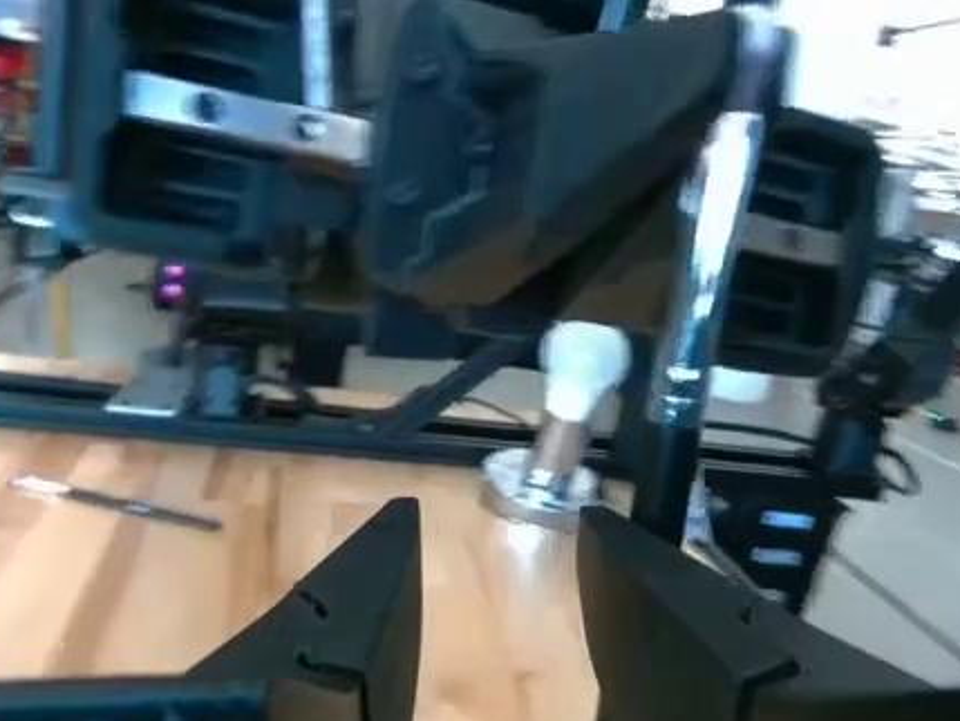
How much farther forward along the gripper's pointing direction is the slim pale-handled brush seen at <124, 504> than the fingertips? Answer: 31.3 centimetres.
how far is the slim pale-handled brush seen at <124, 504> off the gripper centerline, left or right? Answer: Left 21.4 centimetres.
